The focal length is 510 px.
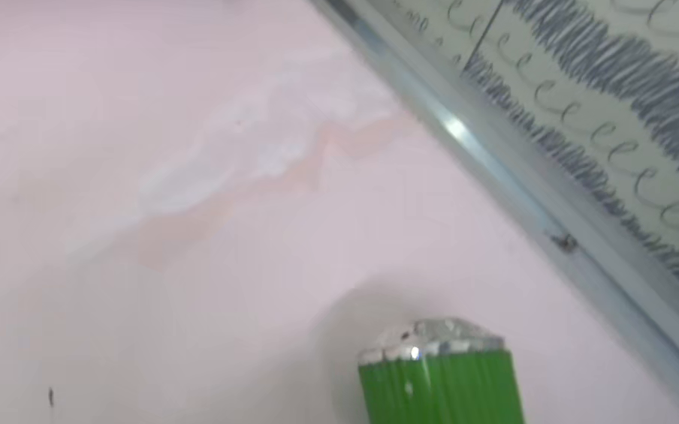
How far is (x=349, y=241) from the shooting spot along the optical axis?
0.619 ft

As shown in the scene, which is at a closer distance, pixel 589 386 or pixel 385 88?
pixel 589 386

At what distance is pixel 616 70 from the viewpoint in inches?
9.79

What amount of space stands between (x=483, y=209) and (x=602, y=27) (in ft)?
0.309

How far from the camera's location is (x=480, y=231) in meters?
0.203

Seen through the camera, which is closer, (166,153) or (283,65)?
(166,153)

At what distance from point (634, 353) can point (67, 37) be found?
0.788 feet

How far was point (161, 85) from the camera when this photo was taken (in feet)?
0.663

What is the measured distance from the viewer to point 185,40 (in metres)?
0.216

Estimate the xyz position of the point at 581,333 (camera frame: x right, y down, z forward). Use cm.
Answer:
(7.5, 3.8, 19.2)

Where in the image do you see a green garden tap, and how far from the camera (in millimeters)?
[443,409], 134 millimeters

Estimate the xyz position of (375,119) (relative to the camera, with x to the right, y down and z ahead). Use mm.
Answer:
(12, -35, 218)

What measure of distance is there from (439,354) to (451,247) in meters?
0.066

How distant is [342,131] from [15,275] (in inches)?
5.31

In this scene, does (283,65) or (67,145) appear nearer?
(67,145)

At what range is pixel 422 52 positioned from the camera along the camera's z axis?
0.306 m

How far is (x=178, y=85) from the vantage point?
20.4cm

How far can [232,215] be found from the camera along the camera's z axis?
182 millimetres
